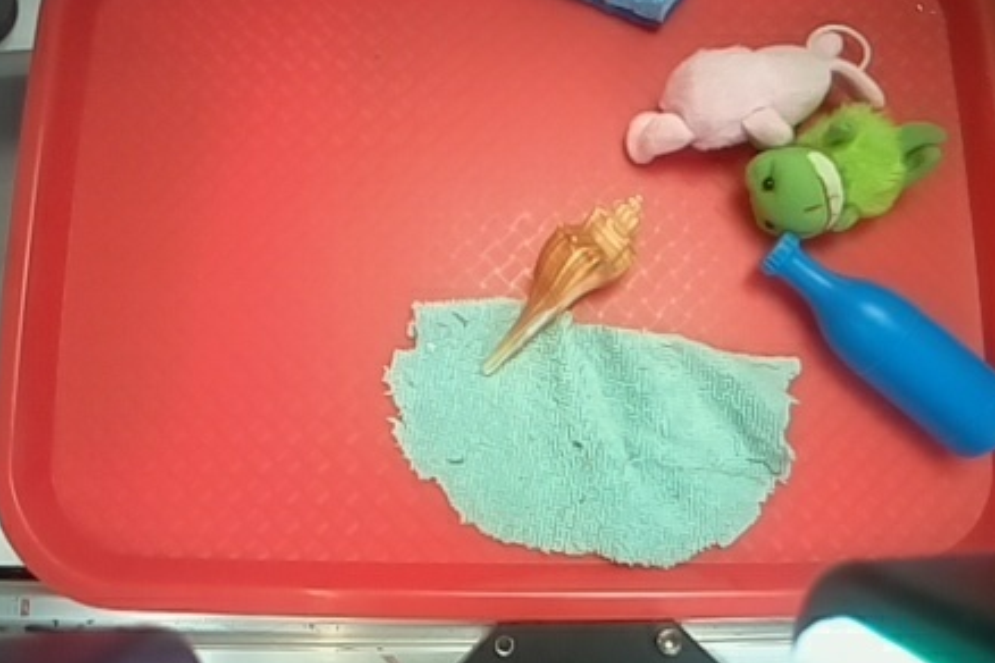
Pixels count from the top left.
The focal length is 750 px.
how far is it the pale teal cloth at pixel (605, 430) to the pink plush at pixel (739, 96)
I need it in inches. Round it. I get 5 inches.
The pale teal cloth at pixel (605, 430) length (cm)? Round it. I'd say 16 centimeters.
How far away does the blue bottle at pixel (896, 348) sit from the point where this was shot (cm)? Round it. That's 27 centimeters.
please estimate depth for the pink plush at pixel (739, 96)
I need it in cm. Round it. 28 centimeters, roughly.
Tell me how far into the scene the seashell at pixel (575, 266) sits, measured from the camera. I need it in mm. The depth is 276 millimeters.
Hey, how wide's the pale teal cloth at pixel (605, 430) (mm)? The pale teal cloth at pixel (605, 430): about 89 millimeters.
